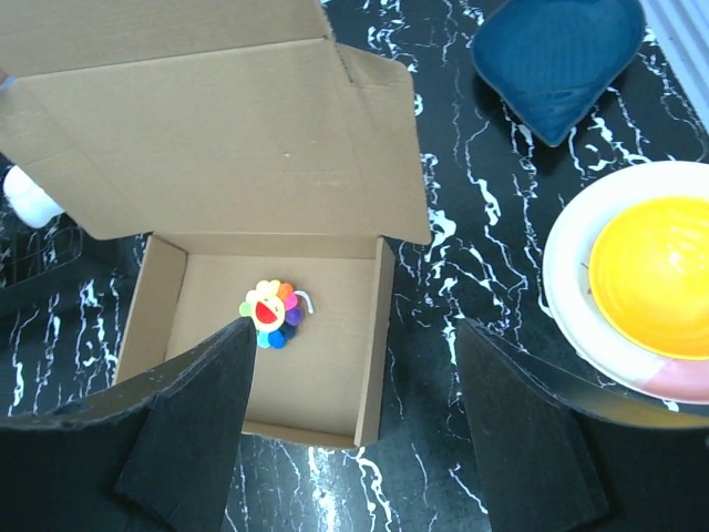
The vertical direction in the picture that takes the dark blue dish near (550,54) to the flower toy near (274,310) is down.
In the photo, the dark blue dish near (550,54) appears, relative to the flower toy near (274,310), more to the right.
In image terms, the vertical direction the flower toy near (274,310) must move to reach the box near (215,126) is up.
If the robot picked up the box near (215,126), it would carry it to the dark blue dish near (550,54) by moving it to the right in the frame.
